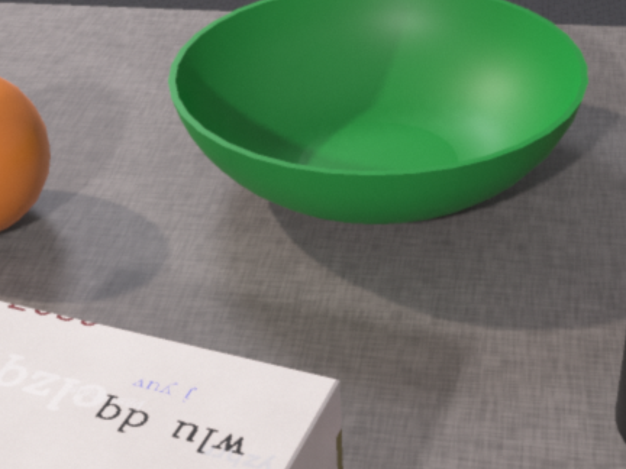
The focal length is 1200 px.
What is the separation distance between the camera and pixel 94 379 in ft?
1.046

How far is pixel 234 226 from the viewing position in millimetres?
516

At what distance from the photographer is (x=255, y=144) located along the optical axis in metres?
0.553

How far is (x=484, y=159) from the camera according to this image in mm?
452

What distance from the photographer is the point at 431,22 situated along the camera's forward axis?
0.591m

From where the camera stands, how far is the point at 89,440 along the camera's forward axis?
30.0 cm

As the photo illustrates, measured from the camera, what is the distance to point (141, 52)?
0.659m

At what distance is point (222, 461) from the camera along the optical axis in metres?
0.292
